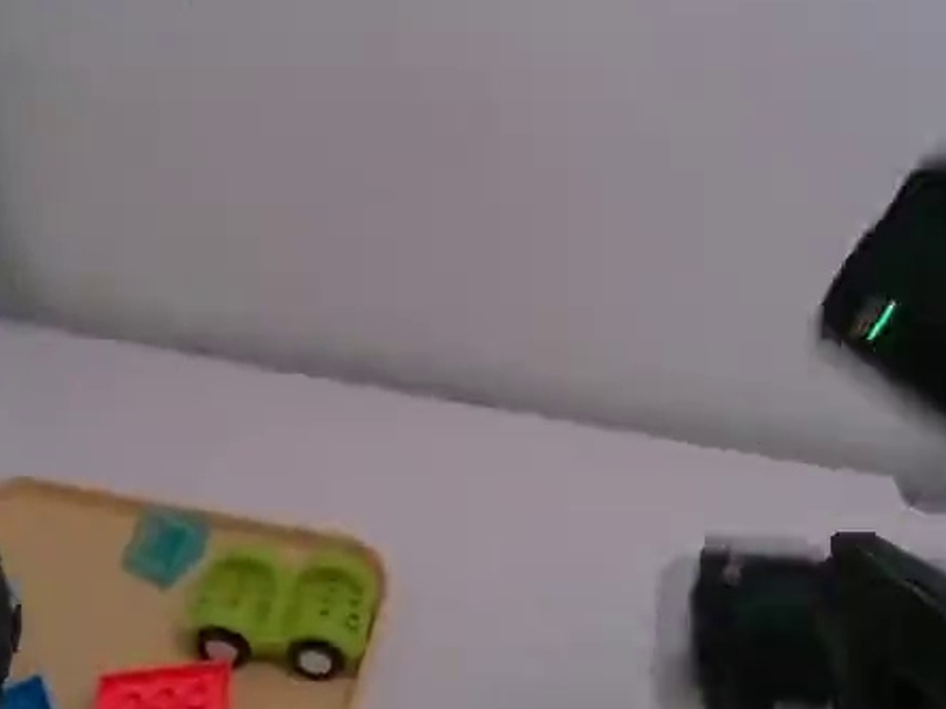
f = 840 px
How far above or below the gripper's pointing line does the red block sit in the in-hand camera in cm? No need to be exact. Just the number. Positive means down.
=> +29
